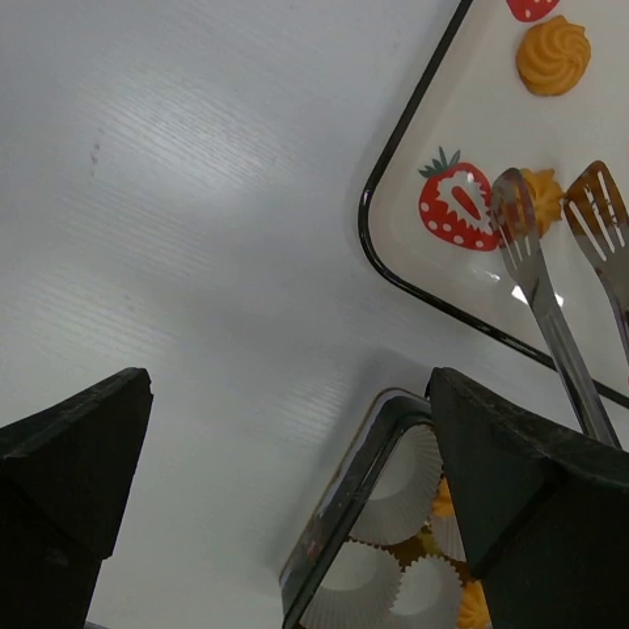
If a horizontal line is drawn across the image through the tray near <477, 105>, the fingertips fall below it.
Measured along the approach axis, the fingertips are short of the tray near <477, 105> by 20.2 cm.
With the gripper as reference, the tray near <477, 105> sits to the right.
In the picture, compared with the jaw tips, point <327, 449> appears lower.
